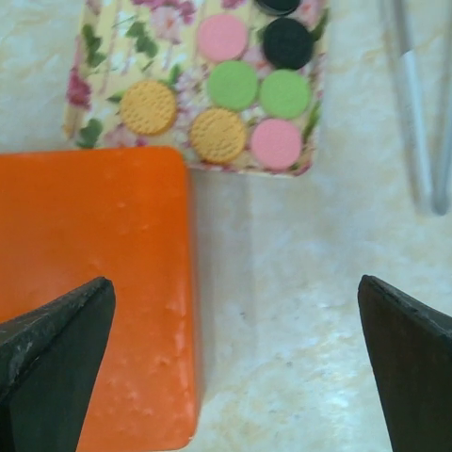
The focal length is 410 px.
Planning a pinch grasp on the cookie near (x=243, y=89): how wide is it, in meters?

My estimate is 0.043 m.

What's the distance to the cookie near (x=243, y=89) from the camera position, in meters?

I'd estimate 0.353 m.

